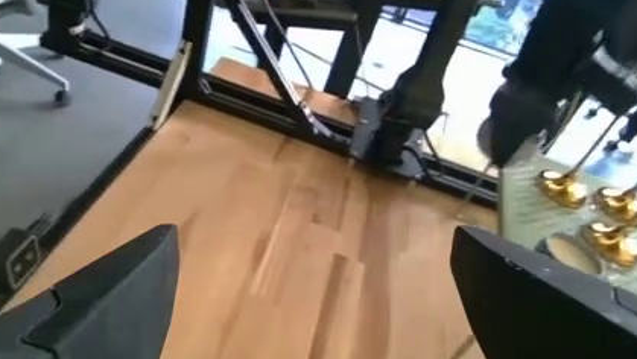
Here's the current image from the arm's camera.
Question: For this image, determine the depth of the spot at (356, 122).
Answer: 91.4 cm.

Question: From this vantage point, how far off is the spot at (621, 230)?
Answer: 61.4 cm.

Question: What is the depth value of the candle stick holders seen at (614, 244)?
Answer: 59.7 cm.

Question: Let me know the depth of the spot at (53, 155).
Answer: 179.1 cm.

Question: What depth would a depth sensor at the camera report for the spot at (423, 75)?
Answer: 74.5 cm.

